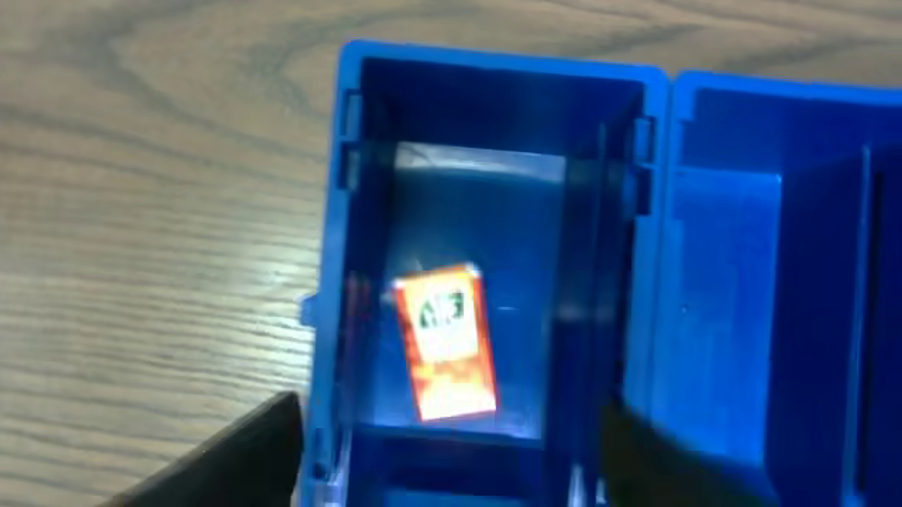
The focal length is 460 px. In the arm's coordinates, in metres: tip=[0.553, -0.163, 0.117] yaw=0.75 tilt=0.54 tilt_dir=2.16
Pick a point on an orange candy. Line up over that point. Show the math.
Orange candy: at (448, 362)
Where the gripper would land: (435, 360)
Offset right in the picture ≈ 0.005 m
Offset up in the picture ≈ -0.001 m
Picture right, in the arm's axes = (cos(yaw), sin(yaw)) = (cos(0.75), sin(0.75)) = (0.732, 0.682)
Picture up, in the arm's axes = (-sin(yaw), cos(yaw)) = (-0.682, 0.732)
Move = offset right × picture right + offset up × picture up = 0.005 × (0.732, 0.682) + (-0.001) × (-0.682, 0.732) = (0.004, 0.003) m
New position = tip + move = (0.553, -0.163) + (0.004, 0.003) = (0.557, -0.160) m
Length of the move = √(0.004² + 0.003²) = 0.005 m
Lined up already (within 0.02 m)? 0.005 < 0.02, so yes
